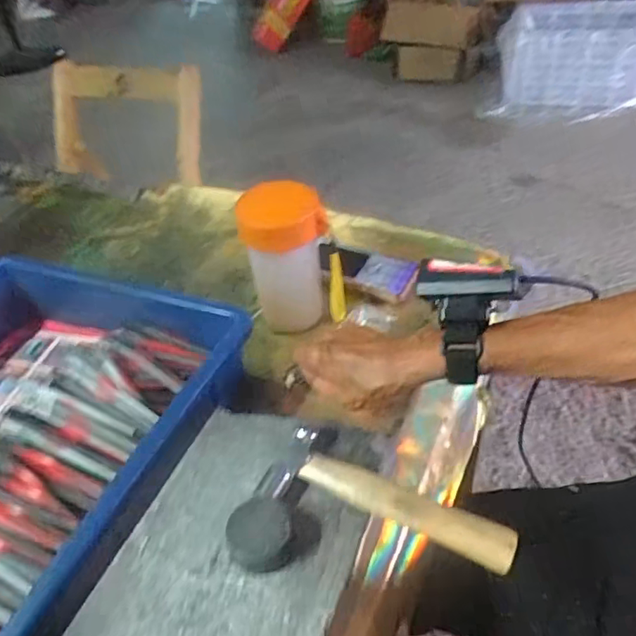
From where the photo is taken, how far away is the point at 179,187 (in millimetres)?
748

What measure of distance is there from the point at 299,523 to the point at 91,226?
20.20 inches

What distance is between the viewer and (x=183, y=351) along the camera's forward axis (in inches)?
18.86

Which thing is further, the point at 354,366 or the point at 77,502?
the point at 354,366

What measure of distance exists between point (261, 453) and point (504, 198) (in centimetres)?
149.2

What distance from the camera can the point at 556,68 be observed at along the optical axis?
2018 mm

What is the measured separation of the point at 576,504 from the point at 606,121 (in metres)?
1.95

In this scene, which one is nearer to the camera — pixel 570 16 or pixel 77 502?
pixel 77 502

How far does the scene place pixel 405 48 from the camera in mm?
2235

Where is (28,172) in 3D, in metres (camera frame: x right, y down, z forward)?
(-0.408, -0.205, 0.790)

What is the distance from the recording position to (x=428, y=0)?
2228 mm

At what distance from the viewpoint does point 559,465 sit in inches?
40.17

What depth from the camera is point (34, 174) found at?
2.584 ft

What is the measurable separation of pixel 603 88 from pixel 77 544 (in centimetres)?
224.4

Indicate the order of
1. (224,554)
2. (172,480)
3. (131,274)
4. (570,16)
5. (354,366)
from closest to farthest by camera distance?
(224,554), (172,480), (354,366), (131,274), (570,16)

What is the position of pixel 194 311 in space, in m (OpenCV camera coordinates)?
(-0.105, -0.006, 0.475)

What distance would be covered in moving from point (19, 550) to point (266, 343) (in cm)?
26.3

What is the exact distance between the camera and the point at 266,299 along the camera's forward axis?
0.54m

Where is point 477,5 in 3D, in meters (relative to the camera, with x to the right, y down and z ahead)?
(0.588, -1.152, 2.072)

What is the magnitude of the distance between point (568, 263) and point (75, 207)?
118.2 cm

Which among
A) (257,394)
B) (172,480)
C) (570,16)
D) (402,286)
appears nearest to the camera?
(172,480)

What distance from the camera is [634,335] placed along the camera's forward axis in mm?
341

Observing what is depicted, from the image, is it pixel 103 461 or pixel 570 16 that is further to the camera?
pixel 570 16
